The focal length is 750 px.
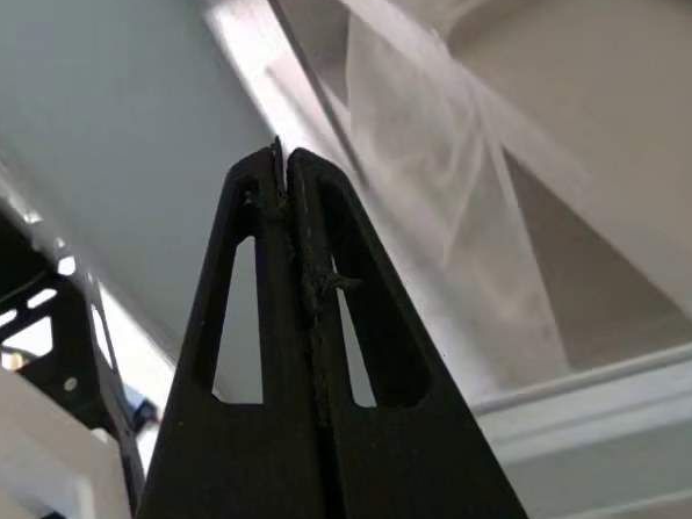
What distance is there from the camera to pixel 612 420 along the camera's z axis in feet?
1.182

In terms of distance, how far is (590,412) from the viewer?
0.365 m

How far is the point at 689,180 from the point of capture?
473 mm

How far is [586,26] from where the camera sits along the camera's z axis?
594 mm

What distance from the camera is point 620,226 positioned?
48.2 centimetres

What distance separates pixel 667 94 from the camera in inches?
20.43

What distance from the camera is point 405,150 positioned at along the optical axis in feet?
4.331

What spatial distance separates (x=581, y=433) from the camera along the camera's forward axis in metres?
0.365

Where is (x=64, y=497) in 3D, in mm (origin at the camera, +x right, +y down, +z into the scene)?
(-191, 162, 498)

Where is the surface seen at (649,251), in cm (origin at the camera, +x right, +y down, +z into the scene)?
(16.9, -0.6, 45.9)

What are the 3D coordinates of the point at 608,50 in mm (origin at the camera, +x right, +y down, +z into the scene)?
(185, -150, 567)

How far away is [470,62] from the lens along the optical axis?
610 mm
